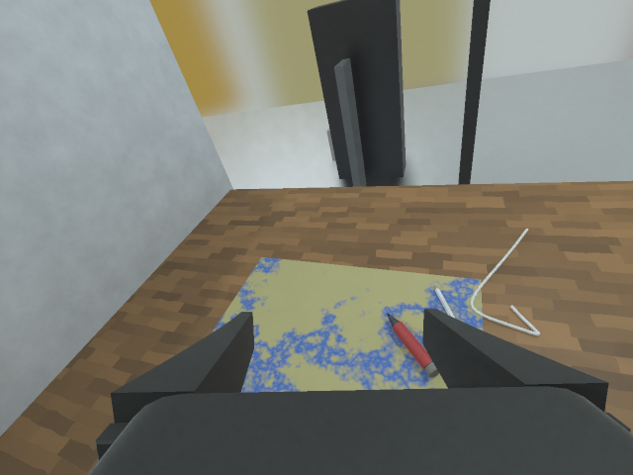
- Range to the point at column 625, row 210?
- Approx. 51.2 centimeters
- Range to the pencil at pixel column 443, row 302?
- Approx. 44.3 centimeters
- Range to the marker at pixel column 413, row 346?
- Approx. 39.1 centimeters
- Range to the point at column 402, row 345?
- Approx. 41.3 centimeters
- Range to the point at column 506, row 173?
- Approx. 226.1 centimeters
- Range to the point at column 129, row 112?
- Approx. 60.0 centimeters
